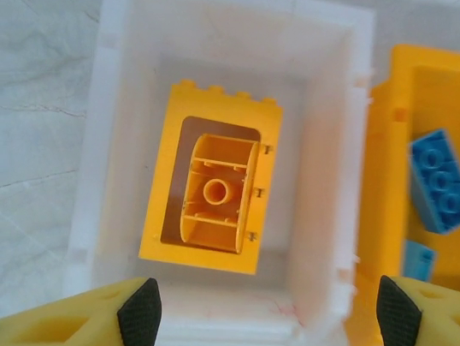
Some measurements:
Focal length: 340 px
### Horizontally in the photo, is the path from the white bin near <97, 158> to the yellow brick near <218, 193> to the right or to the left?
right

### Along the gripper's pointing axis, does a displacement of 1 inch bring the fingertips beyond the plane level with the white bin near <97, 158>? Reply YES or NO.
NO

